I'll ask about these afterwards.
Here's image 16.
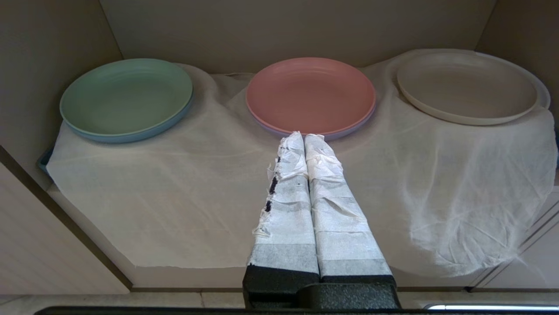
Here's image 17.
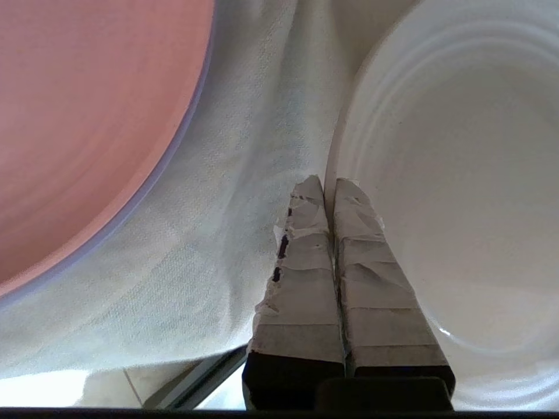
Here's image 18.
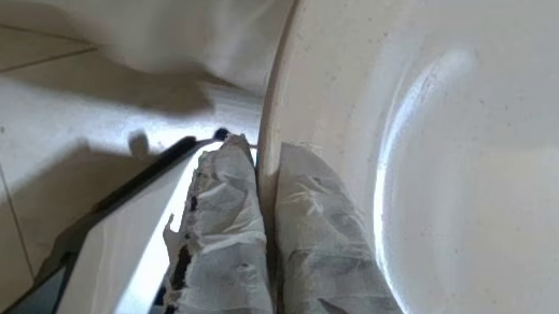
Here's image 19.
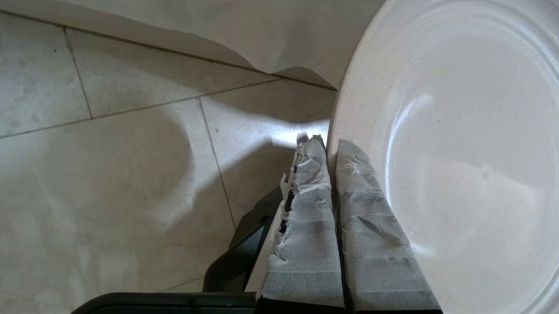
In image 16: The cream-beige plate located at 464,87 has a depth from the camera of 475 millimetres.
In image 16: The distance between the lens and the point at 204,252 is 529 millimetres.
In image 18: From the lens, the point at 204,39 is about 526 millimetres away.
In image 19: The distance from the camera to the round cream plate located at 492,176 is 165 millimetres.
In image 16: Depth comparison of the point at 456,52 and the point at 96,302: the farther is the point at 96,302.
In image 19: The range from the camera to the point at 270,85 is 708 millimetres.
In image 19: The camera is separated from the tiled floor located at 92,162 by 629 millimetres.
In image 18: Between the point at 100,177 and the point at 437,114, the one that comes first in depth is the point at 437,114.
